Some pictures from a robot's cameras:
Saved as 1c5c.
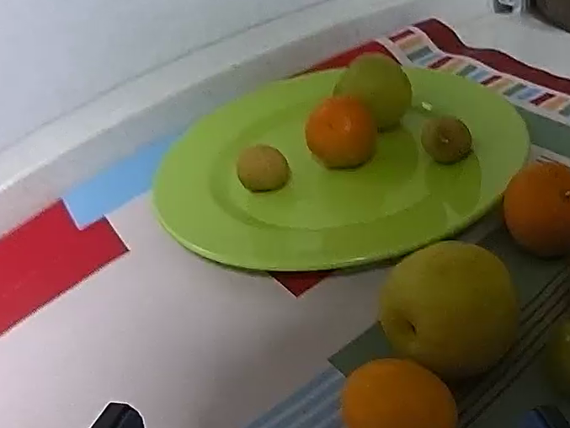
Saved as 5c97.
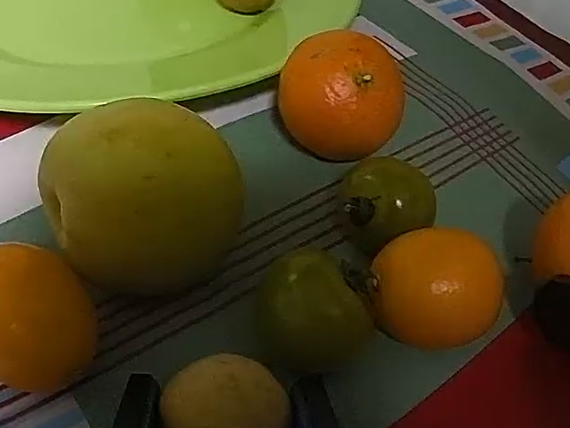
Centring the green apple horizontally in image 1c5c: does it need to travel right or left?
left
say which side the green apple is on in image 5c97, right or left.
left
